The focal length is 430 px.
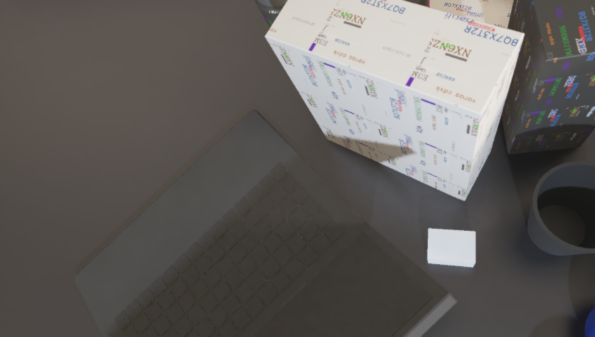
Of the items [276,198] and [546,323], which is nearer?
[546,323]

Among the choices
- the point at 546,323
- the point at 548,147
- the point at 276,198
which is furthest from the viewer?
the point at 276,198

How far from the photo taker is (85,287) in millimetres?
525

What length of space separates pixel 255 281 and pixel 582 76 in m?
0.35

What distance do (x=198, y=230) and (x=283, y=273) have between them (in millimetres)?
118

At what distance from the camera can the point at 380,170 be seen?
1.557ft

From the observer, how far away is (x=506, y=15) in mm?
490

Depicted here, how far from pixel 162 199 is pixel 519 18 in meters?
0.42

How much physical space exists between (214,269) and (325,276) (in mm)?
135

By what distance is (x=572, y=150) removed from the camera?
1.388 feet

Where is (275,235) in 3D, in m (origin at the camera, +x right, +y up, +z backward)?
(-0.024, -0.073, -0.473)

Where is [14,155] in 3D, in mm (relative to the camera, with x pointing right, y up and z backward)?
(-428, 20, -654)

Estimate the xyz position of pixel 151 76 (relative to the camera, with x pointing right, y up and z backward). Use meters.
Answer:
(-0.210, 0.132, -0.623)

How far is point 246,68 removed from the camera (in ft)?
1.89

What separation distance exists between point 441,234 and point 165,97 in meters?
0.41

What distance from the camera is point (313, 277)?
0.44m

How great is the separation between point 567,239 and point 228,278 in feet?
1.10

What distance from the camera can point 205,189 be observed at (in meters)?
0.52

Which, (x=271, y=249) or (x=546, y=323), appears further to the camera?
(x=271, y=249)

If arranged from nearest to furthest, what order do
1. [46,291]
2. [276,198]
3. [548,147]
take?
[548,147] → [276,198] → [46,291]

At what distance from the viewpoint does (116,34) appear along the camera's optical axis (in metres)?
0.67

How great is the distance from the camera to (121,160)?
588mm
